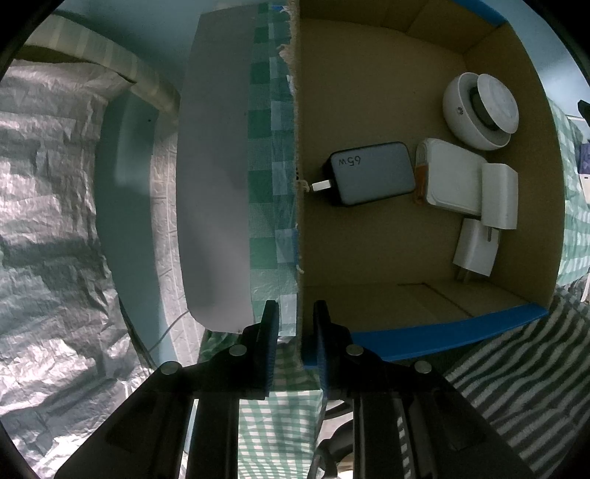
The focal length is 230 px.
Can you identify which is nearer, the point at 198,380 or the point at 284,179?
the point at 198,380

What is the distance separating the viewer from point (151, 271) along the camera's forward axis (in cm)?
48.4

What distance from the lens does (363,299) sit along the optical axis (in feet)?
0.548

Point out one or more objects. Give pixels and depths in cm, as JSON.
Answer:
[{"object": "white flat charger", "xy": [454, 184], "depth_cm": 15.6}, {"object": "blue-rimmed cardboard box", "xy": [446, 324], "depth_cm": 11.0}]

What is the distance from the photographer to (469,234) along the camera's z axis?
0.173 m

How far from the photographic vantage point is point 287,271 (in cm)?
19.7

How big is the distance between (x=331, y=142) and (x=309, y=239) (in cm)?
8.8

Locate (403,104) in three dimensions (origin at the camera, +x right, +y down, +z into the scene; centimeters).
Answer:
(10.9, -14.1, 16.9)

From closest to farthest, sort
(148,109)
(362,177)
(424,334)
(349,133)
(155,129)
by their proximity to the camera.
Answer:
(424,334) → (362,177) → (349,133) → (148,109) → (155,129)

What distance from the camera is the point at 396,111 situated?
0.171 metres

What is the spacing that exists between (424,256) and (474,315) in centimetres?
8.7

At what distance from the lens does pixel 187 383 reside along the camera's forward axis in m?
0.062

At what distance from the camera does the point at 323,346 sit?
85 millimetres

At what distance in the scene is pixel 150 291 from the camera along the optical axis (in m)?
0.478

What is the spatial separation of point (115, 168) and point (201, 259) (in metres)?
0.335

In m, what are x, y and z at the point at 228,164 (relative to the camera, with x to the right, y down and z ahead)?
(-0.057, -0.075, 0.185)

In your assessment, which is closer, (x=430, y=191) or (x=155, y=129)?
(x=430, y=191)

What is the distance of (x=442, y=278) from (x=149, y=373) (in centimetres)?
36.8
